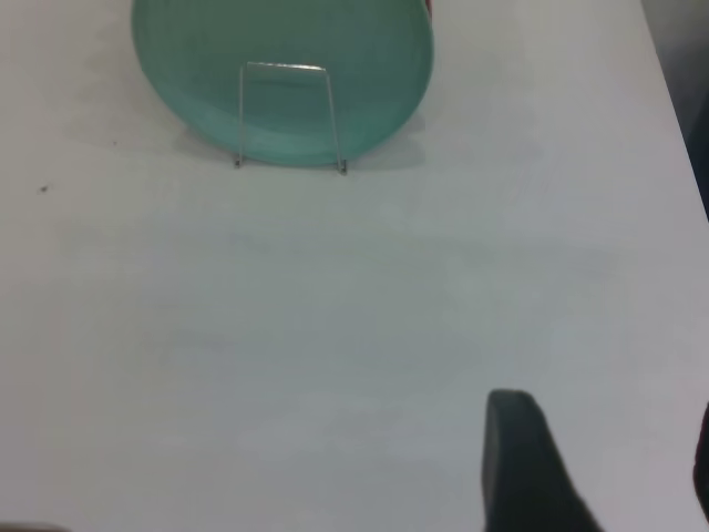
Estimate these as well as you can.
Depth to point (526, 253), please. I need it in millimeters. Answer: 504 millimeters
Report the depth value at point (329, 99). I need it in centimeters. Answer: 53.5 centimeters
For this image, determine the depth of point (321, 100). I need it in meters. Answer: 0.539 meters
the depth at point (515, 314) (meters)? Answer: 0.477 meters
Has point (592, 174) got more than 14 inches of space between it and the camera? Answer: Yes
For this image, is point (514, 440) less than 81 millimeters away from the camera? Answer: No
